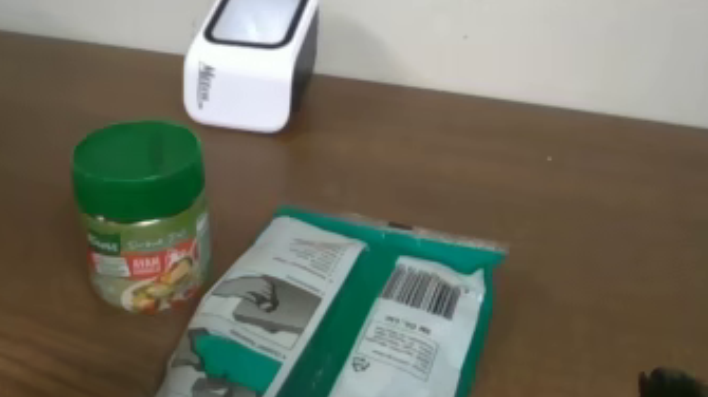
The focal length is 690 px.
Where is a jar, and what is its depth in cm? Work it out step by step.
Location: (136, 157)
Edges: (133, 124), (152, 311)
Size in pixels = √((152 - 133)² + (311 - 124)²) = 188 px
True size ≈ 9.8 cm
Distance = focal length × true size / size in pixels = 690 × 9.8 / 188 = 36.0 cm
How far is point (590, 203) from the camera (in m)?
0.460
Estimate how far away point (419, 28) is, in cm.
60.9
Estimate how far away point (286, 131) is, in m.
0.557
